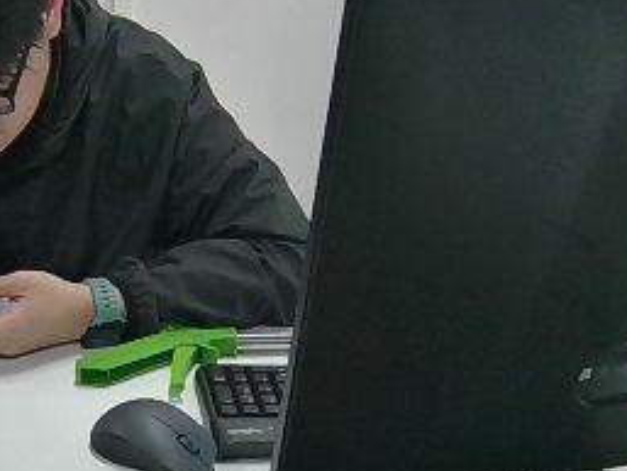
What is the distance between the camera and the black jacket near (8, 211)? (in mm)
The depth is 1147 mm.
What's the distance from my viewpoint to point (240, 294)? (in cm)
108.9 cm or so.
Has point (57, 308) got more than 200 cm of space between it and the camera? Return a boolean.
False
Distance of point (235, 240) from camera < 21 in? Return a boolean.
False
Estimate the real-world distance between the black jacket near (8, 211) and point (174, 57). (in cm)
roughly 23.4 cm
